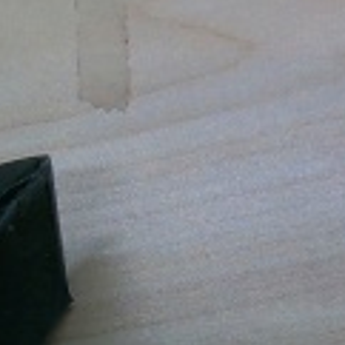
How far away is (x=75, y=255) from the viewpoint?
0.346ft

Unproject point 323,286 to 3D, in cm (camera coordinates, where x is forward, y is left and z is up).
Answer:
(9.5, -2.4, -1.8)

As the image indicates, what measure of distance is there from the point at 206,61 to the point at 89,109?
0.075ft

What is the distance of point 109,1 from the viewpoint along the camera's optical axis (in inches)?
4.97

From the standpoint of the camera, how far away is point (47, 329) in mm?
94

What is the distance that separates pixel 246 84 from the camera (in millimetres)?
113

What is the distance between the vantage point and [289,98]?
0.110 meters

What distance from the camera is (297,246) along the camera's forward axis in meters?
0.098

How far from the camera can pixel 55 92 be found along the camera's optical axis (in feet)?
0.392

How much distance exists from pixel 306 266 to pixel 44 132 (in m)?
0.052

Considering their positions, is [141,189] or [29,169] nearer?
[29,169]

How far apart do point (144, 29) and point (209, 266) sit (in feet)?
0.160

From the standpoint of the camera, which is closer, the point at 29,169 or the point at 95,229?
the point at 29,169

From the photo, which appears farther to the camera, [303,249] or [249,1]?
[249,1]

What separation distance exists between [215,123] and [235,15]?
0.079ft

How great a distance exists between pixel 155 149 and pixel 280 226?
0.085 ft

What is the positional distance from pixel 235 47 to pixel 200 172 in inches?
1.03

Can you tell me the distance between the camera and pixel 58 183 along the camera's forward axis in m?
0.112

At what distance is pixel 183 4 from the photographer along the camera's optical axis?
0.402 feet

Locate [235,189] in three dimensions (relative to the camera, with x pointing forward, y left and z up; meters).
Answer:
(0.105, -0.011, -0.003)

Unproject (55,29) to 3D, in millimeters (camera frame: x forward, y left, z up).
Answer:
(126, 22, 27)
